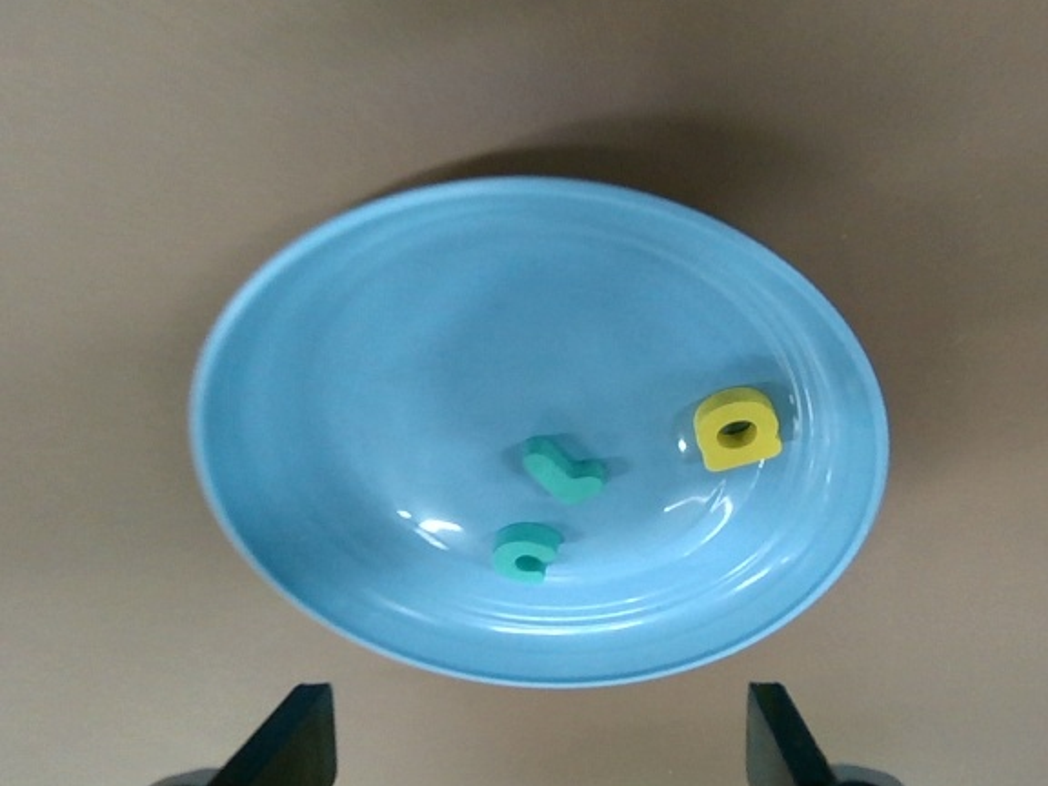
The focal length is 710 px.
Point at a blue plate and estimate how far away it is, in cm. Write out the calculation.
Location: (255, 461)
Edges: (191, 432), (886, 432)
Size in the image = 886 - 191 = 695 px
Actual size ≈ 18.5 cm
Depth = focal length · actual size / size in the image = 710 · 18.5 / 695 = 18.9 cm
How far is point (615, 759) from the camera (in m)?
0.36
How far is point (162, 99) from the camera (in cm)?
15.8
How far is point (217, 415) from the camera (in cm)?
18.9
